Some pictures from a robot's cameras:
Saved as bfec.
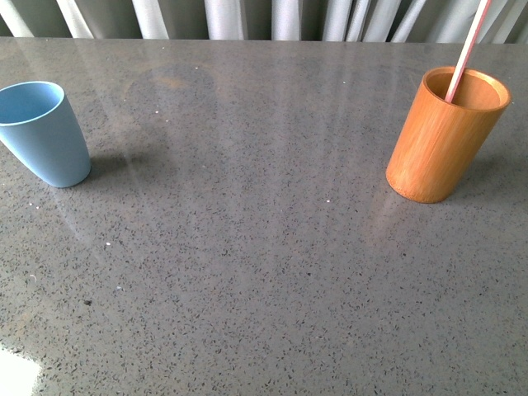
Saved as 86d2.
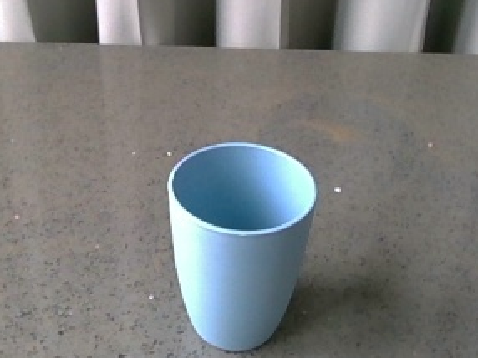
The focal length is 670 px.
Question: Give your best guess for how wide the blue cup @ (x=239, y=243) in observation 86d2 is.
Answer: 69 mm

